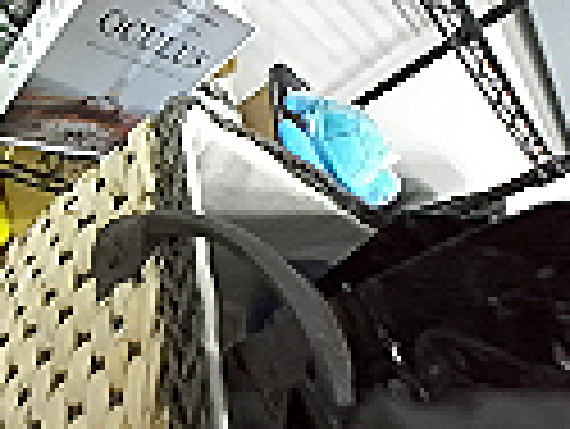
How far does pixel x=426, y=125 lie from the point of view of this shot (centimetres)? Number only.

111.5

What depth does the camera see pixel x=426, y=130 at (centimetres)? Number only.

112.3

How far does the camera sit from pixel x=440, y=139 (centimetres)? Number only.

113.1

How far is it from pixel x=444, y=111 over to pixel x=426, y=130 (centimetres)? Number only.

6.1

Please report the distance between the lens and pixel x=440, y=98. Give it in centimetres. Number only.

106.2

